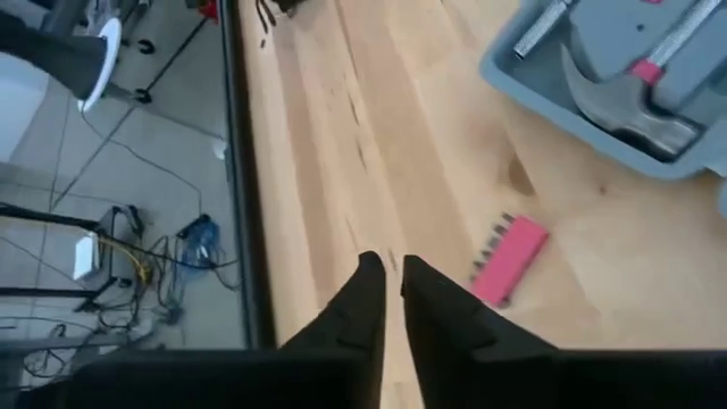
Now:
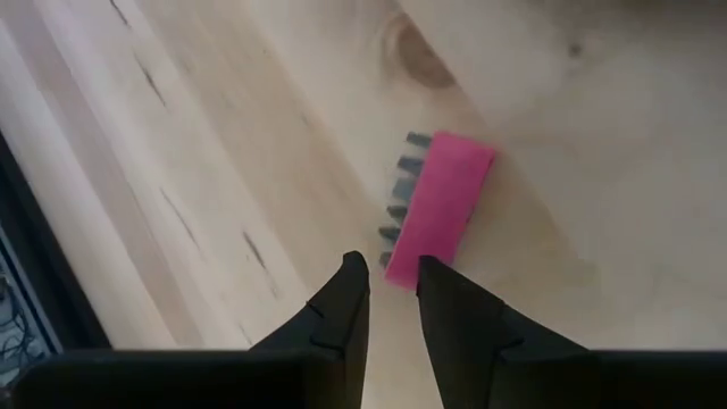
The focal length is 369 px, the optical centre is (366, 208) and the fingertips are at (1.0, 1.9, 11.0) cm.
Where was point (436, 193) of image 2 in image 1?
[512, 246]
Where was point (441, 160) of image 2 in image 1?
[518, 230]
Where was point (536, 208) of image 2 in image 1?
[568, 270]
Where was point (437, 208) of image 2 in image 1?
[510, 254]
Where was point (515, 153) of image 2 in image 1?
[560, 237]
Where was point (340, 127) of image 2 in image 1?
[465, 202]
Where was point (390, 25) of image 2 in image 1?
[506, 158]
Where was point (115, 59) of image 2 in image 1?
[342, 137]
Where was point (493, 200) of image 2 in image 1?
[544, 259]
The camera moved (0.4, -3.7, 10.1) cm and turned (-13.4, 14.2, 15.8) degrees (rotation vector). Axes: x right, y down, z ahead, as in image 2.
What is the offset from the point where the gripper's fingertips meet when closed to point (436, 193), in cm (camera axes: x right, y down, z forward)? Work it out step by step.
Same point in image 1: (512, 246)
Lens distortion: small
With the camera's turn undone = (512, 246) rotated by (13.4, -14.2, -15.8) degrees = (409, 133)
Parallax in y = 133 − 193 = -60 px
Pixels from centre = 133 − 208 = -75 px
Depth = (focal length × move down − pixels from centre × move ahead) / parallax = (369 × (-3.7) − (-75) × 10.1) / (-60) = (-1365.3 − (-757.5)) / (-60) = -607.8 / (-60) = 10.1 cm
Right of the camera = (x − centre x) × depth / focal length = (436 − 366) × 10.1 / 369 = 1.9 cm
Down from the camera = (y − centre y) × depth / focal length = (193 − 208) × 10.1 / 369 = -0.4 cm
Offset = (right, down, depth) − fingertips = (1.9, -0.4, 10.1) − (1.0, 1.9, 11.0) = (0.9, -2.3, -0.9) cm
Between the fingers? no
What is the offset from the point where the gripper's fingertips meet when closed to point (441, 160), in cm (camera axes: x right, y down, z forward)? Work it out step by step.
Same point in image 1: (518, 230)
Lens distortion: small
With the camera's turn undone = (518, 230) rotated by (13.4, -14.2, -15.8) degrees = (411, 117)
Parallax in y = 117 − 160 = -43 px
Pixels from centre = 117 − 208 = -91 px
Depth = (focal length × move down − pixels from centre × move ahead) / parallax = (369 × (-3.7) − (-91) × 10.1) / (-43) = (-1365.3 − (-919.1)) / (-43) = -446.2 / (-43) = 10.4 cm
Right of the camera = (x − centre x) × depth / focal length = (441 − 366) × 10.4 / 369 = 2.1 cm
Down from the camera = (y − centre y) × depth / focal length = (160 − 208) × 10.4 / 369 = -1.4 cm
Offset = (right, down, depth) − fingertips = (2.1, -1.4, 10.4) − (1.0, 1.9, 11.0) = (1.1, -3.3, -0.6) cm
Between the fingers? no
